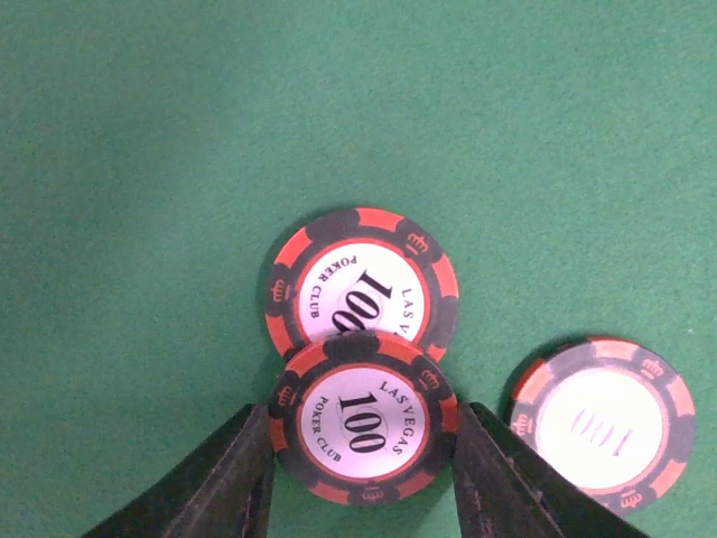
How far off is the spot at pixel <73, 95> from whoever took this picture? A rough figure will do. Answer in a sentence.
Along the camera's viewing axis, the spot at pixel <73, 95> is 9 cm out.
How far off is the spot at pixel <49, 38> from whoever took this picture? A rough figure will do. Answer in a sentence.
Along the camera's viewing axis, the spot at pixel <49, 38> is 9 cm out.
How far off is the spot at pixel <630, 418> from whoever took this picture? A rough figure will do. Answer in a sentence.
Along the camera's viewing axis, the spot at pixel <630, 418> is 9 cm out.
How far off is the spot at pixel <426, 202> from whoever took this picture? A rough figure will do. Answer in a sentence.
Along the camera's viewing axis, the spot at pixel <426, 202> is 9 cm out.
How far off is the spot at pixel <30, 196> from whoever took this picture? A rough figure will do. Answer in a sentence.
Along the camera's viewing axis, the spot at pixel <30, 196> is 9 cm out.
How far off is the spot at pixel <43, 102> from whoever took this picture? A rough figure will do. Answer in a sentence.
Along the camera's viewing axis, the spot at pixel <43, 102> is 9 cm out.
